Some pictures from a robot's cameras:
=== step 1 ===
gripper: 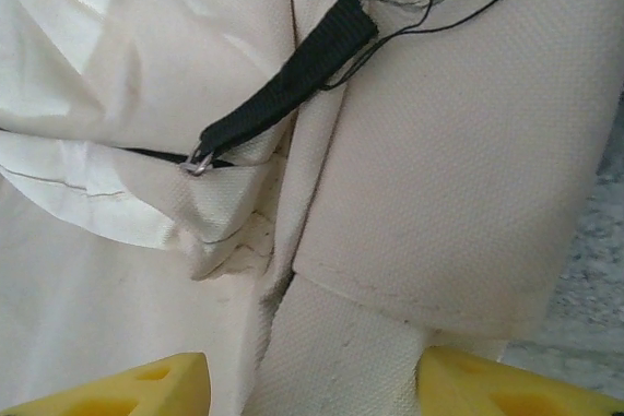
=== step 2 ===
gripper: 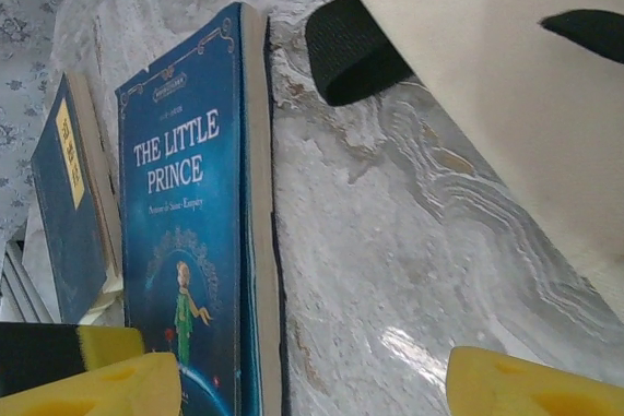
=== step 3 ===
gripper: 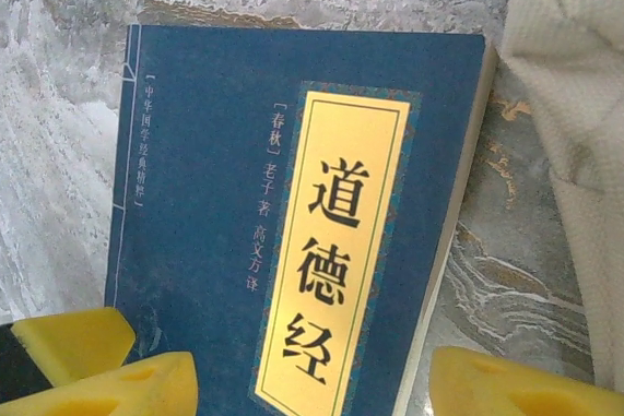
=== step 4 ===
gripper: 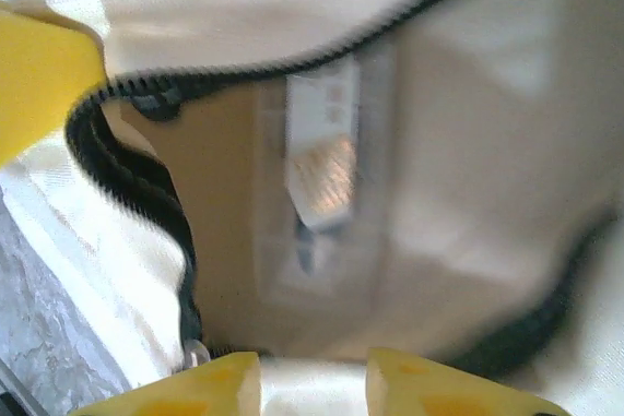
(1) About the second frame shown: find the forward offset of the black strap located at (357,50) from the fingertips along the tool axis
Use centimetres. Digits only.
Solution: 7.8
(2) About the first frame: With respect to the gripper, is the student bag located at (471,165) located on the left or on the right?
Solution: right
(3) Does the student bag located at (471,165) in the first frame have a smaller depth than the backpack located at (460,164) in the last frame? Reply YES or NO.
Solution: YES
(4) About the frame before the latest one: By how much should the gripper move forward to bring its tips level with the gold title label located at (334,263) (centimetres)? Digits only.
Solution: 2.6
